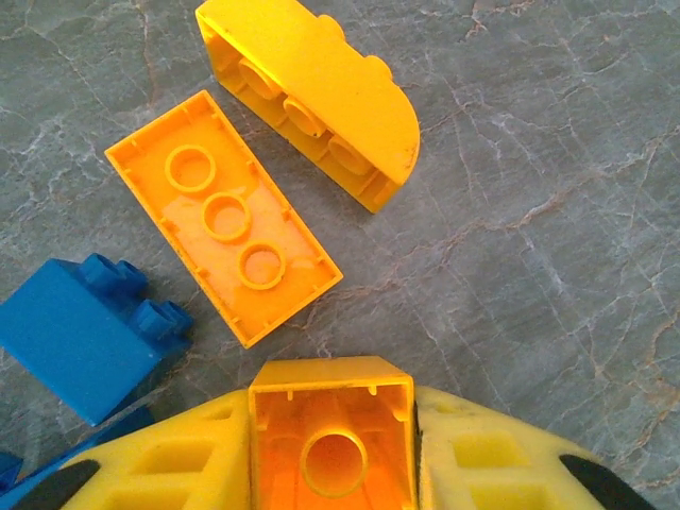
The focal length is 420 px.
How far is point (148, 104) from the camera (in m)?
0.125
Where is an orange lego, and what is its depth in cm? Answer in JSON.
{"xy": [247, 247], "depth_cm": 11.0}
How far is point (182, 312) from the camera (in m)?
0.113
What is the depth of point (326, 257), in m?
0.111
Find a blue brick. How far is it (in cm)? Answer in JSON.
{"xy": [77, 324], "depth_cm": 8.6}
